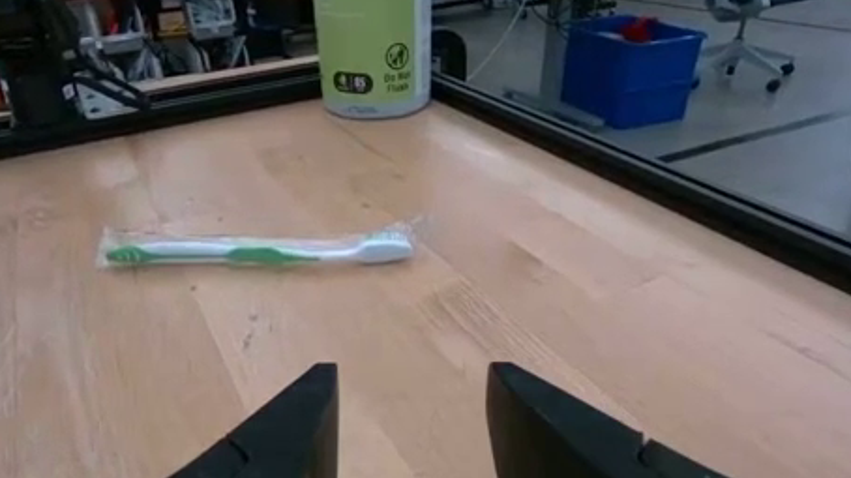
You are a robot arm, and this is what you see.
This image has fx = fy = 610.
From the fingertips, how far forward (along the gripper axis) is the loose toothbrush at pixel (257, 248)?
~254 mm
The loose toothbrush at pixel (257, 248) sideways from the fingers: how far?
left by 68 mm
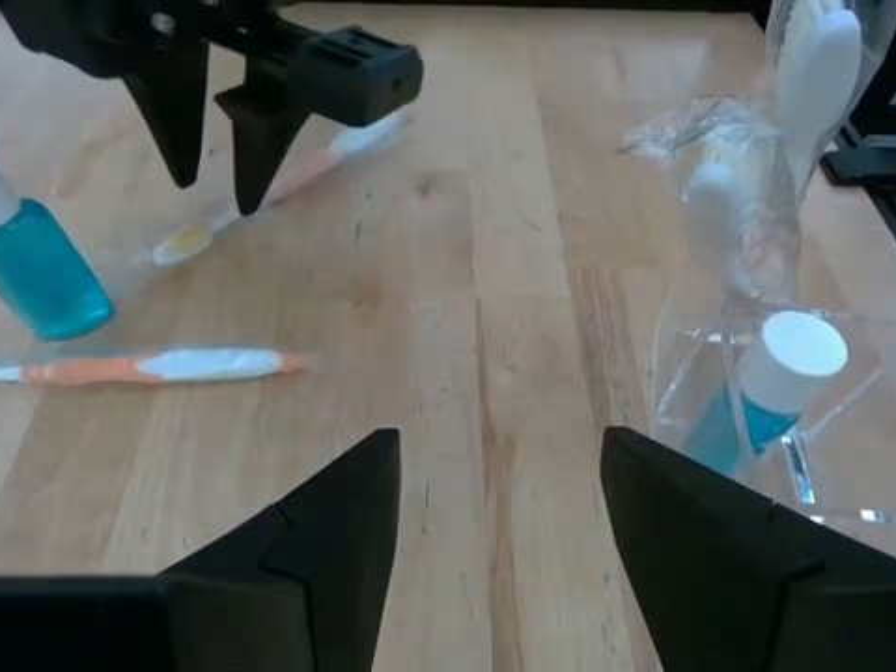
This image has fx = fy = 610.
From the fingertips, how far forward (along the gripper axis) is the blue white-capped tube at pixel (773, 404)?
~59 mm
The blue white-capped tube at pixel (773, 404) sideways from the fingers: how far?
right by 84 mm
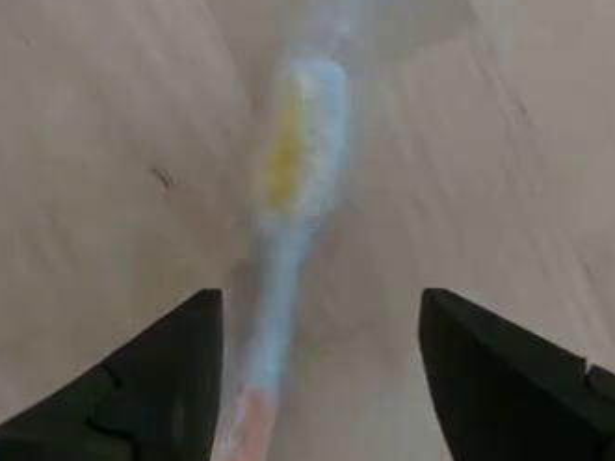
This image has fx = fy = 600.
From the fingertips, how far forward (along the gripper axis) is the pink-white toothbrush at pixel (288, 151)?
~19 mm
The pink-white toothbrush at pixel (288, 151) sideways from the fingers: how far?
left by 5 mm
